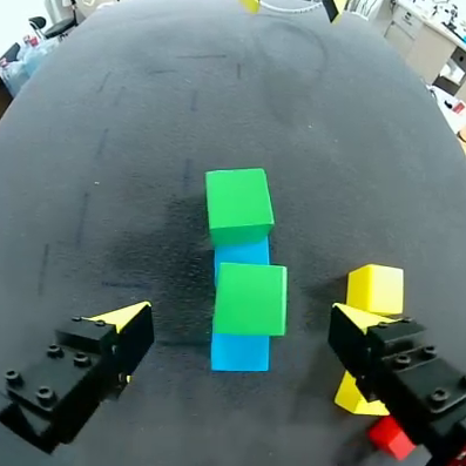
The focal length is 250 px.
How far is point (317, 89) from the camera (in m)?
0.252
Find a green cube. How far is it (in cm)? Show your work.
Location: (250, 292)
Endpoints: (216, 298), (285, 301)
Span in pixels = sqrt((285 - 216)^2 + (301 - 298)^2) = 69 px
Actual span: about 2.9 cm
Distance = focal length * actual span / span in pixels = 250 * 2.9 / 69 = 10.5 cm
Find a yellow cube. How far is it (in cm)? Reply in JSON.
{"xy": [376, 286], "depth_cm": 13.4}
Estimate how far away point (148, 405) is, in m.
0.119
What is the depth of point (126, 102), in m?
0.221
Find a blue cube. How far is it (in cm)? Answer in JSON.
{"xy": [235, 352], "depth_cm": 11.5}
